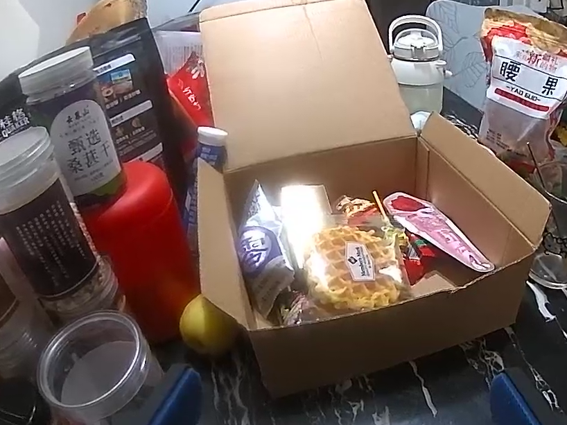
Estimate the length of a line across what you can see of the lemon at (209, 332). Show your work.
Physical size ≈ 5.3 cm
Endpoints: (182, 312), (232, 349)
Size in pixels = √((232 − 182)² + (349 − 312)²) = 62 px
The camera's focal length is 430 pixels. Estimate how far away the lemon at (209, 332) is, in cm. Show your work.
Depth = focal length × physical size / size in pixels = 430 × 5.3 / 62 = 36.8 cm
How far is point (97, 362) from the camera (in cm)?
25.7
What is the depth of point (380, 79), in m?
0.495
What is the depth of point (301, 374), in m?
0.318
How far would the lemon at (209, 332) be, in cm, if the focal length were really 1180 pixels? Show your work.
Depth = focal length × physical size / size in pixels = 1180 × 5.3 / 62 = 100.9 cm
